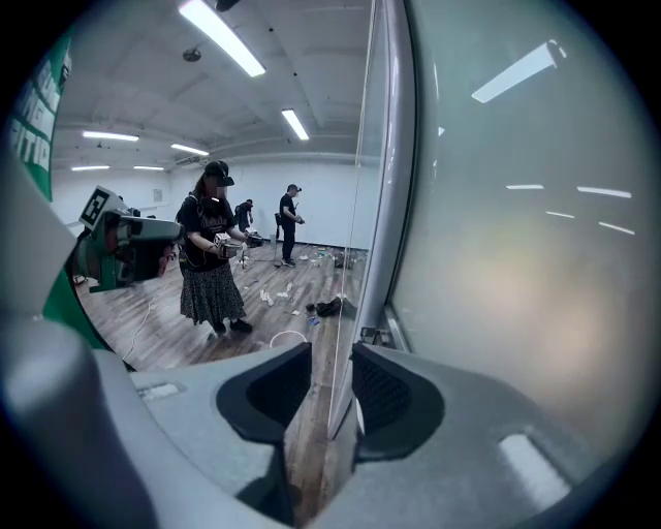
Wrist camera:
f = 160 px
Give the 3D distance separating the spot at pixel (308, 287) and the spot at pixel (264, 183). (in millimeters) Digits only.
3711

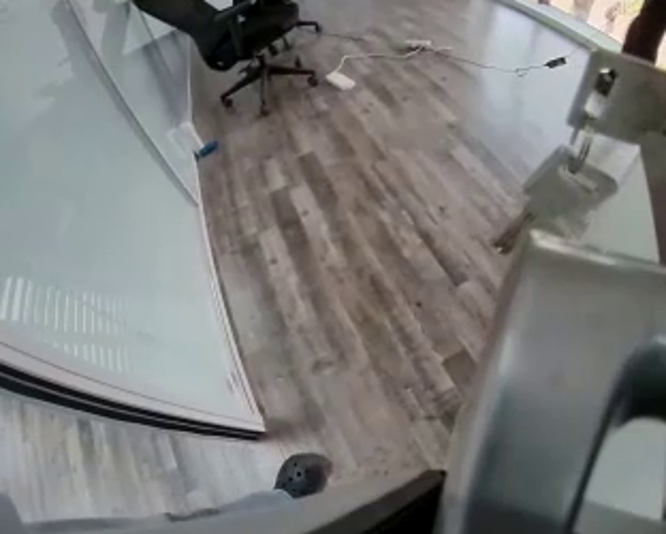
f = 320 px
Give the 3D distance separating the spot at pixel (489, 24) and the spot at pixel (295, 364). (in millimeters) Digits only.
3258

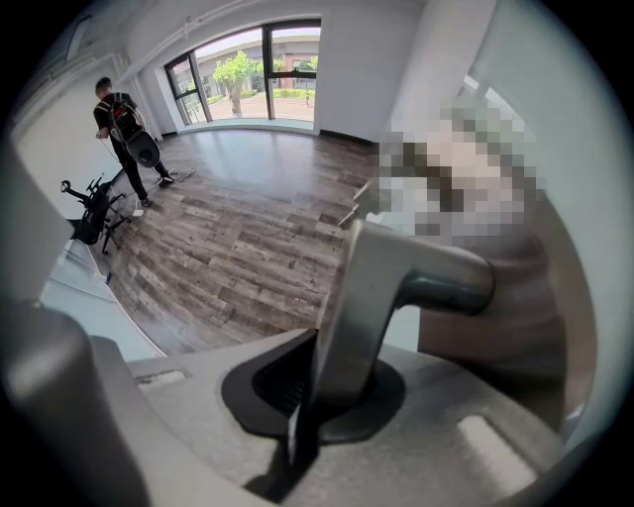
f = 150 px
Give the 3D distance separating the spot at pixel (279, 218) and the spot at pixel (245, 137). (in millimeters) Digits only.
1992

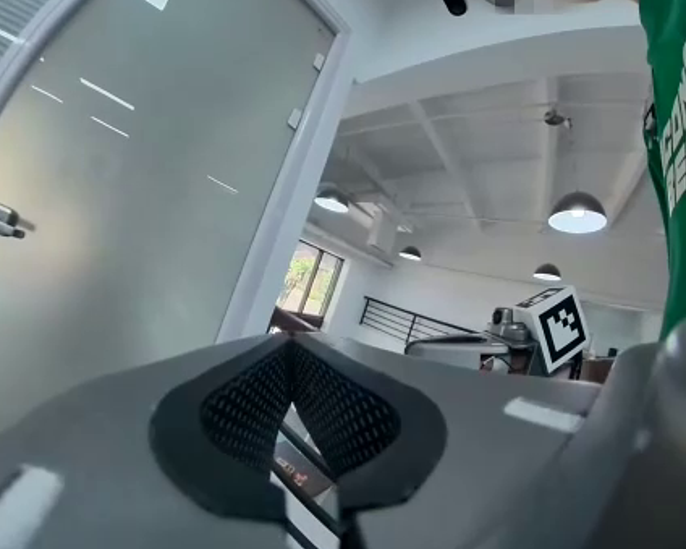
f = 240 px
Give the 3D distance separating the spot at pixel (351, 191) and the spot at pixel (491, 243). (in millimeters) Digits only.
3265

